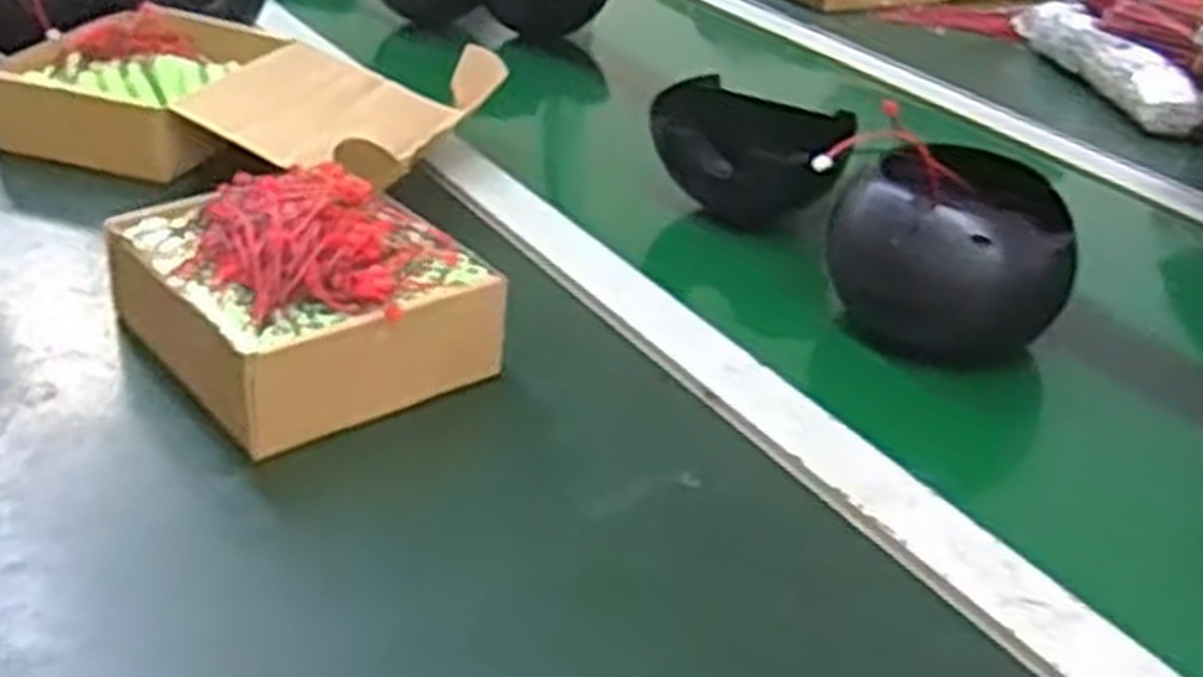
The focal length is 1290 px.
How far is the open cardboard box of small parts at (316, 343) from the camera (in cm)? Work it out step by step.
Endpoints: (113, 309), (508, 309)
True size ≈ 19.5 cm
Size in pixels = 508 - 113 = 395 px
Distance = focal length × true size / size in pixels = 1290 × 19.5 / 395 = 63.7 cm
